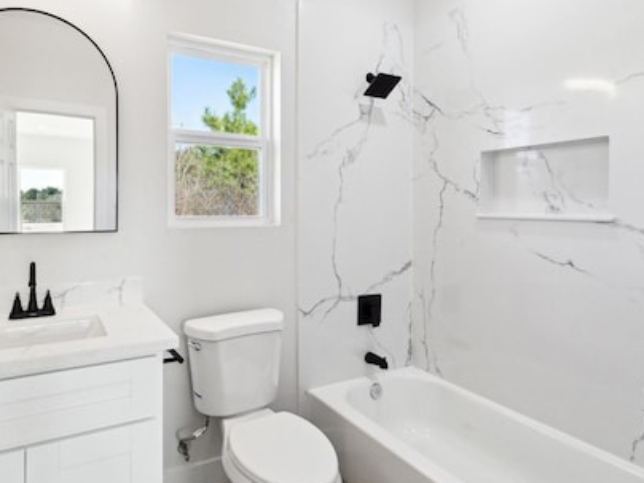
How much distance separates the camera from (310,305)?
7.33 feet

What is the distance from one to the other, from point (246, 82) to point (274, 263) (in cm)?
91

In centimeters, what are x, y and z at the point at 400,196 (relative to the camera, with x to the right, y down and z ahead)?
(43, -26, 253)

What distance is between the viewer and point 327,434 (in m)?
2.15

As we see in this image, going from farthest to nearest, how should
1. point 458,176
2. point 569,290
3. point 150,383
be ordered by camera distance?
point 458,176 > point 569,290 > point 150,383

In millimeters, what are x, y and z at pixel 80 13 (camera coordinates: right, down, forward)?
(-946, -892, 1536)

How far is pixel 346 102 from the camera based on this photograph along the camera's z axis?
7.47ft

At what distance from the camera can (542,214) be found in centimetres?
203

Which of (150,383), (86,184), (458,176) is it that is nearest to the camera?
(150,383)

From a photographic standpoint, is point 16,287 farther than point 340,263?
No

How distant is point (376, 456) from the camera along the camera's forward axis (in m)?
1.88

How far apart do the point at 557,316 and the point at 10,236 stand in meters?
2.18

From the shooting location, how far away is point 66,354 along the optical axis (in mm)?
1153

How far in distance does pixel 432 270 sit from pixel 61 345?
1.88 meters

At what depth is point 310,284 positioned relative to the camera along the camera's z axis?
87.5 inches

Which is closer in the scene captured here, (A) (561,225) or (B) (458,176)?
(A) (561,225)

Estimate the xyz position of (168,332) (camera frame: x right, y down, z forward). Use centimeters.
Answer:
(-50, 29, 137)

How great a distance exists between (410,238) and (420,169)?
393 mm

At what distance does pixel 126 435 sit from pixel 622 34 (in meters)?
2.16

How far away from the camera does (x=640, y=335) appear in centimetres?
174

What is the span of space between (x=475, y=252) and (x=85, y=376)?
5.94ft

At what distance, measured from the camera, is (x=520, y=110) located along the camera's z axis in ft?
6.70

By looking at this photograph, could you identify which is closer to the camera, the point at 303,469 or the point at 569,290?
the point at 303,469
